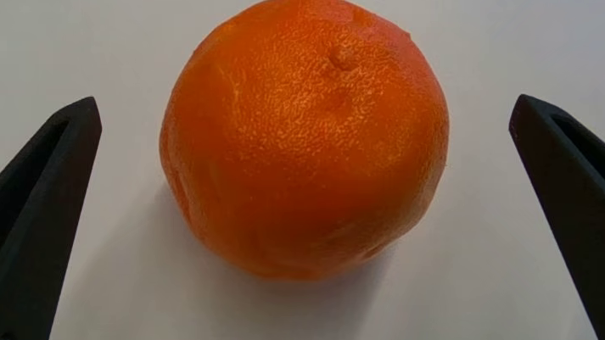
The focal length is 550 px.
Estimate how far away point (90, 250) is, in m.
0.171
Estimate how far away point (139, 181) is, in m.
0.185
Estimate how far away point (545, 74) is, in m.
0.225
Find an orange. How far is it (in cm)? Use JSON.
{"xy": [302, 147], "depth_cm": 11.6}
